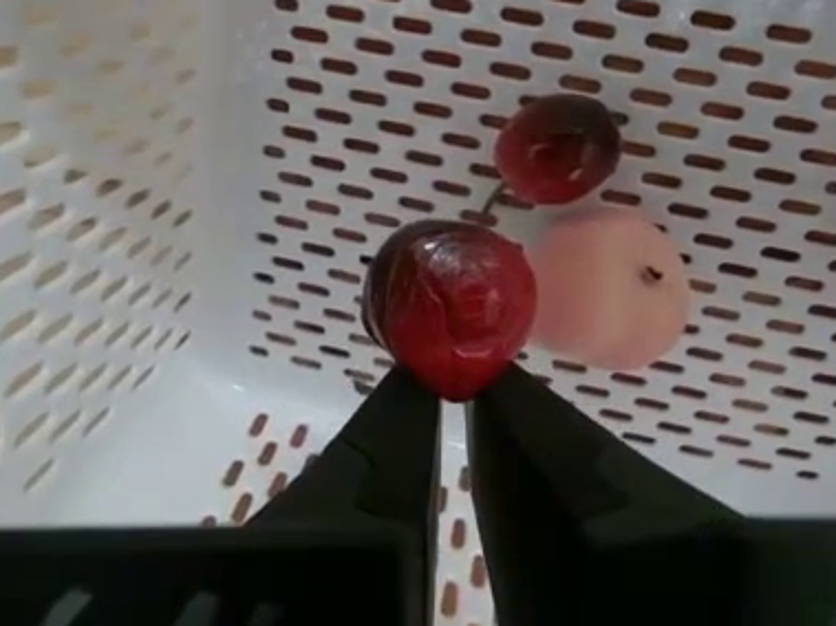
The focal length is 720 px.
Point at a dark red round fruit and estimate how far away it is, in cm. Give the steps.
Location: (561, 139)
Opposite edges: (500, 174), (613, 124)
Span in pixels = √((613 - 500)² + (174 - 124)²) = 124 px
Actual span ≈ 2.4 cm
Distance = focal length × actual span / span in pixels = 720 × 2.4 / 124 = 13.9 cm
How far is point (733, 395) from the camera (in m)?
0.168
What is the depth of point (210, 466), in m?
0.170
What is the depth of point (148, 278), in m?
0.156
